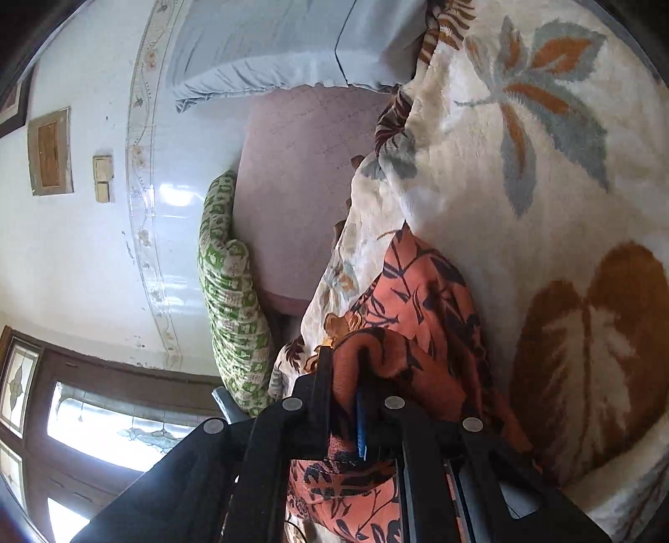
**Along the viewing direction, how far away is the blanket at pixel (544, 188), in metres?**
0.106 m

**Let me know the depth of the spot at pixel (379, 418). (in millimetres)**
76 mm

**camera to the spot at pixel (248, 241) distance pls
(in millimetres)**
489 mm

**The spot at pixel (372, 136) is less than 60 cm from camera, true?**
yes

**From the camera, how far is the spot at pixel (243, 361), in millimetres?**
573 mm

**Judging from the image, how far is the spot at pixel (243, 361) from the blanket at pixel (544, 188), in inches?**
24.9 in

